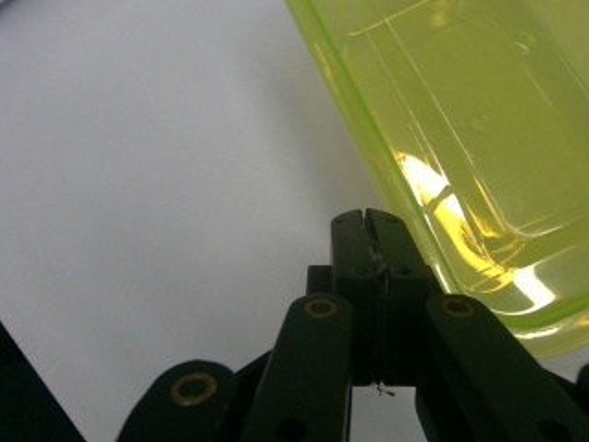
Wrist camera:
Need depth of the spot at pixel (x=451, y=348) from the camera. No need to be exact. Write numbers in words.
sixty millimetres
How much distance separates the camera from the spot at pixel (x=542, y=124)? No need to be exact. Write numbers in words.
one hundred forty-seven millimetres
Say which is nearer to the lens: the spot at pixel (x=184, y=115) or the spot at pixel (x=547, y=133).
the spot at pixel (x=547, y=133)
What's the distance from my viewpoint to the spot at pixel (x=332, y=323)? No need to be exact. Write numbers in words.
sixty-eight millimetres
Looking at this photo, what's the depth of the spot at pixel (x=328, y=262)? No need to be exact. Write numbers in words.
one hundred fifty-two millimetres
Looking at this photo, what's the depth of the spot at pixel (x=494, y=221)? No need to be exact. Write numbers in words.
one hundred thirty-six millimetres
